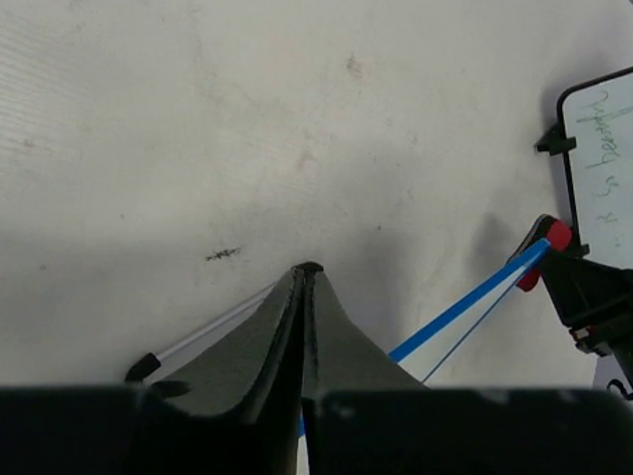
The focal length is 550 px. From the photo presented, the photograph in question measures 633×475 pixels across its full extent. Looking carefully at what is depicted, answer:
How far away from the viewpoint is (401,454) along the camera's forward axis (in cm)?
3.1

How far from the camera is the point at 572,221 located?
653 millimetres

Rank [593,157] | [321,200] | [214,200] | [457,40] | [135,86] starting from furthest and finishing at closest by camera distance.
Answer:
[593,157] > [457,40] > [321,200] > [214,200] > [135,86]

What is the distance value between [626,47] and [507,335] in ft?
1.45

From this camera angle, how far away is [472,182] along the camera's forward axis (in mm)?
531

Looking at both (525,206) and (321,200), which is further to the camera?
(525,206)

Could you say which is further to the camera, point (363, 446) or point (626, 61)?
point (626, 61)

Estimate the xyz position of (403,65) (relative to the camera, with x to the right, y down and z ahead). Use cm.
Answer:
(7.1, -14.0, 43.9)

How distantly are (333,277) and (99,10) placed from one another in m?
0.24

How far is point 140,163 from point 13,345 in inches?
4.52

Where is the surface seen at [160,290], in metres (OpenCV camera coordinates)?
(-0.093, 0.032, 0.329)

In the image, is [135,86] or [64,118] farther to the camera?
[135,86]

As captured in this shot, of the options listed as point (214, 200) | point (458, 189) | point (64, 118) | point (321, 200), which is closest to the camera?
point (64, 118)

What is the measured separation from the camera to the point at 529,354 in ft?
2.20

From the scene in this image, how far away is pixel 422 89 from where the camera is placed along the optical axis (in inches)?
18.09

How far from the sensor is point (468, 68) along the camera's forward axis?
499mm

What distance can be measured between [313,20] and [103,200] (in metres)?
0.19

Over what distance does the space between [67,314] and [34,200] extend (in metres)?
0.06

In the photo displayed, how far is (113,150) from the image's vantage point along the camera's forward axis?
296 millimetres

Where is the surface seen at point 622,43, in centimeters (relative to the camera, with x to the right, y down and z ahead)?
(41.6, -26.3, 72.0)

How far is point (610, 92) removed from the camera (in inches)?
22.36

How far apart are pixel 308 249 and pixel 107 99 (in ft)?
0.57

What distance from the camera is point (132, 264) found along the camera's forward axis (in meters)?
0.31
